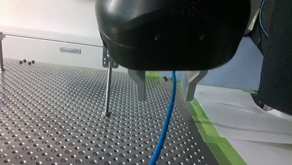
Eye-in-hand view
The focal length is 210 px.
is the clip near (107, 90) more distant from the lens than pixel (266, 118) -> no
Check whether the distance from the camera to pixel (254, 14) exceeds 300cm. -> no
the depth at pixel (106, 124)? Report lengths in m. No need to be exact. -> That's 0.41m.
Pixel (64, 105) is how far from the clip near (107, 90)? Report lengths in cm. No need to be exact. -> About 11cm apart.
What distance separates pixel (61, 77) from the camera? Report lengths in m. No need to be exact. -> Somewhere near 0.64m.
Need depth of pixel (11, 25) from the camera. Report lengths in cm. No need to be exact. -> 138cm or so.
